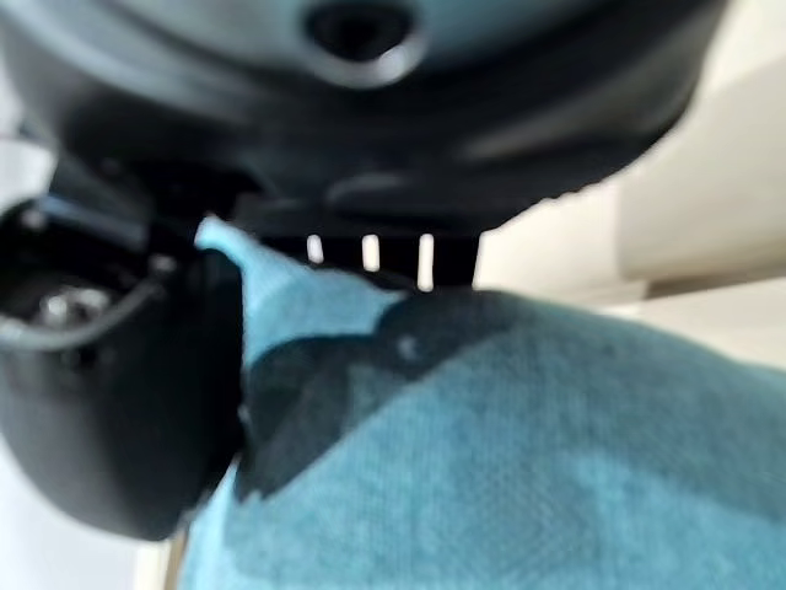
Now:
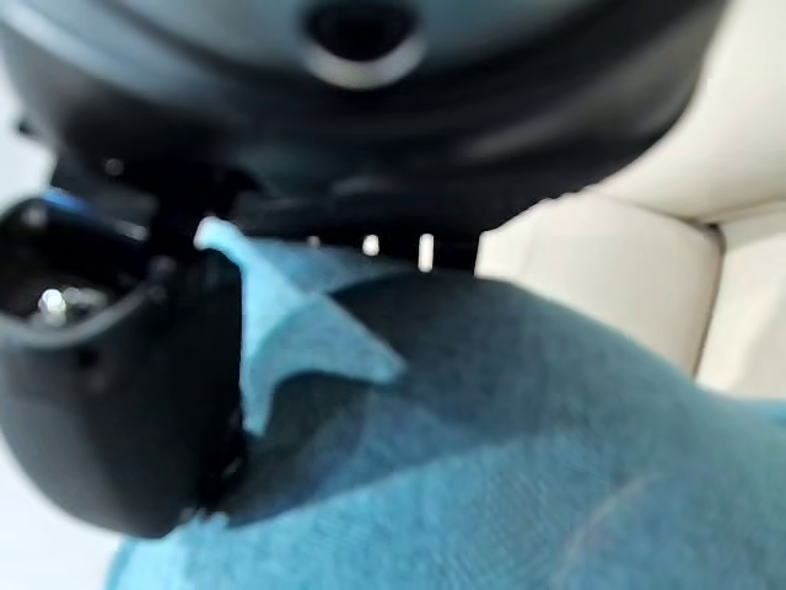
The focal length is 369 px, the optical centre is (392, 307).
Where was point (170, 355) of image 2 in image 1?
on the gripper
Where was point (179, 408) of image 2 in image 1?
on the gripper
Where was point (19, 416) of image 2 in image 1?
on the gripper
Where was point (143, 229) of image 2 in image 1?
on the gripper
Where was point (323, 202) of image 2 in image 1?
on the gripper
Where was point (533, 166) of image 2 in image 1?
on the gripper
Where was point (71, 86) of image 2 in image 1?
on the gripper
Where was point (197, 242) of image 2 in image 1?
on the gripper
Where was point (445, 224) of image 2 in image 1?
on the gripper
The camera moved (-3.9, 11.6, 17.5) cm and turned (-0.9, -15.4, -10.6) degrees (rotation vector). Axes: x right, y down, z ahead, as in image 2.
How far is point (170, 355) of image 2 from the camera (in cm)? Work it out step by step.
Match in image 1: it moves with the camera, so can't triangulate
Depth ≈ 7.3 cm
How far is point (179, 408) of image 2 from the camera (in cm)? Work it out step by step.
Match in image 1: it moves with the camera, so can't triangulate
Depth ≈ 8.2 cm
